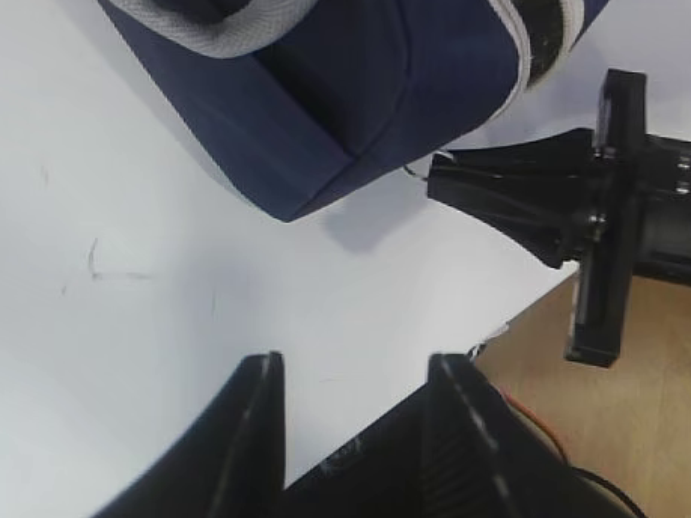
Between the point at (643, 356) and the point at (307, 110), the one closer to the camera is the point at (307, 110).
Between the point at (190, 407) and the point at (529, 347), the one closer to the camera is the point at (190, 407).
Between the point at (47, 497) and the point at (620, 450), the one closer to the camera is the point at (47, 497).
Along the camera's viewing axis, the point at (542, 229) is 0.287 metres out.
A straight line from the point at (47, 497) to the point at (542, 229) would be 0.264 metres long.
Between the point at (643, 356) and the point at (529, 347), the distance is 0.238 metres.
